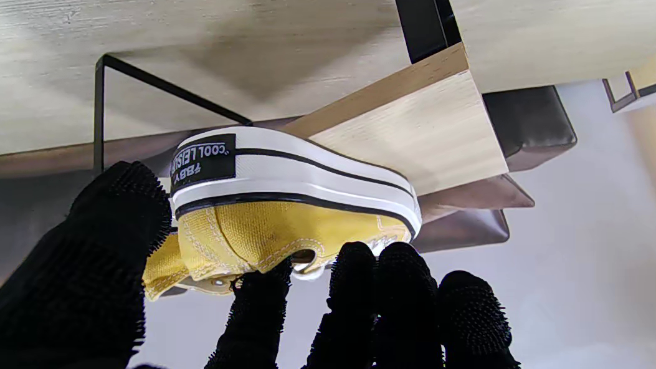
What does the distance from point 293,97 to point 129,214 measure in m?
0.35

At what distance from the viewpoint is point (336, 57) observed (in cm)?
34.8

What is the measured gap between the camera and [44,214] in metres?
0.44

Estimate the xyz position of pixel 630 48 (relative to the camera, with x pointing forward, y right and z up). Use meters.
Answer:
(0.391, 0.325, 0.146)

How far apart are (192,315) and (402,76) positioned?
14.81 inches

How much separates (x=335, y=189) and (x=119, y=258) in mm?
115

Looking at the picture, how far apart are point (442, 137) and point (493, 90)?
0.31m

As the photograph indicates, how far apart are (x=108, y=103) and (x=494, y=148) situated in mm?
392

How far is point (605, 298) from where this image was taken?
1.337 feet

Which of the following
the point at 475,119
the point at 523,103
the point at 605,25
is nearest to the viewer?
the point at 475,119

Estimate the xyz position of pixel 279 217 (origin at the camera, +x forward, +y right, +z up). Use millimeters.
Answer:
(143, -21, -14)

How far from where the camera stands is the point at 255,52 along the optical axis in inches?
12.92

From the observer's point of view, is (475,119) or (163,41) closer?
(475,119)

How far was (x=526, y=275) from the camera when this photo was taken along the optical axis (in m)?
0.41

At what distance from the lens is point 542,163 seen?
44.1 cm

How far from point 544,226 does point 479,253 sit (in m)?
0.09

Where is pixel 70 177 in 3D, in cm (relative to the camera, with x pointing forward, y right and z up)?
(45.9, -36.6, 1.0)

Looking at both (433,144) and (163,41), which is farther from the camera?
(163,41)

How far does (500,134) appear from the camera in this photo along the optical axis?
441 millimetres

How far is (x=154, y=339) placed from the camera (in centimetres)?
39.0

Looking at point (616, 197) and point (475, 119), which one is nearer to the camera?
point (475, 119)

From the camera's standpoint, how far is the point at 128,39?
290 mm

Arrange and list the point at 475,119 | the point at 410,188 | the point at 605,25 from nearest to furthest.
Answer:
1. the point at 475,119
2. the point at 410,188
3. the point at 605,25
